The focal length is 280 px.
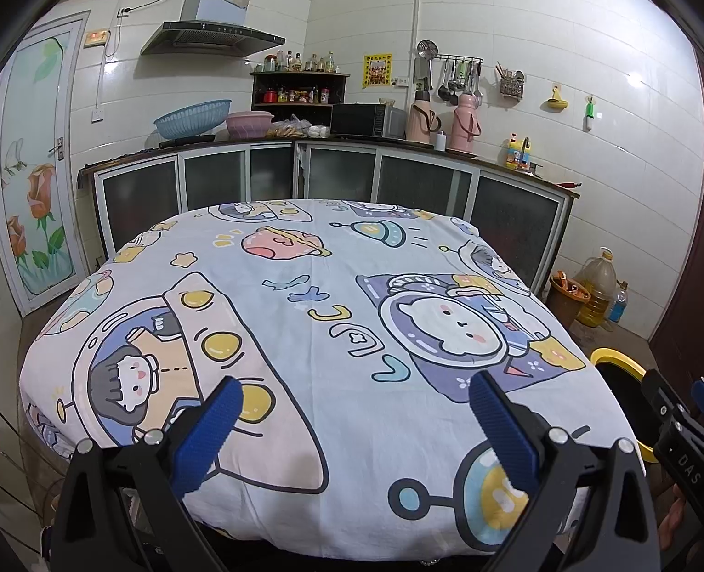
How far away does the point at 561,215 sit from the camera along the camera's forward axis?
3.426 feet

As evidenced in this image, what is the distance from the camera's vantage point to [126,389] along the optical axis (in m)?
0.194

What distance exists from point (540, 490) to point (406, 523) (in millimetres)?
147

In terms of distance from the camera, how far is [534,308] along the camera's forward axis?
403mm

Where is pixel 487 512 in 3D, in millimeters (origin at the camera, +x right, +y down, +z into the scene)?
(97, 161, 136)

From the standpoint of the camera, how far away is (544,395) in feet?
0.766

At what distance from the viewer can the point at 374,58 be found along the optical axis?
5.664 feet

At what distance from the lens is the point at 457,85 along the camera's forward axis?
4.923 feet

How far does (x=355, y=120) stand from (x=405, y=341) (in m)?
1.859

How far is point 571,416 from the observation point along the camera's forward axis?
7.98 inches

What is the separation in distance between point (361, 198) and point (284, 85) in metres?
1.440

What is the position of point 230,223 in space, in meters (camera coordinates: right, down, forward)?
(-0.278, -0.146, 0.596)

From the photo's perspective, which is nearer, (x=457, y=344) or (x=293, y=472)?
(x=293, y=472)

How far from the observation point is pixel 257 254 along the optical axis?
47.1cm

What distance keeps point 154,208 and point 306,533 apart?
161.5 cm

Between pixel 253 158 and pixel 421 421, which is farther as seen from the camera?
pixel 253 158

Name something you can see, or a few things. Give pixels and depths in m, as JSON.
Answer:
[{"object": "cartoon tablecloth", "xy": [310, 316], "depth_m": 0.328}, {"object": "matt printed cloth", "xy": [337, 307], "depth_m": 0.354}]

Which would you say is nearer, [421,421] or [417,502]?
[417,502]
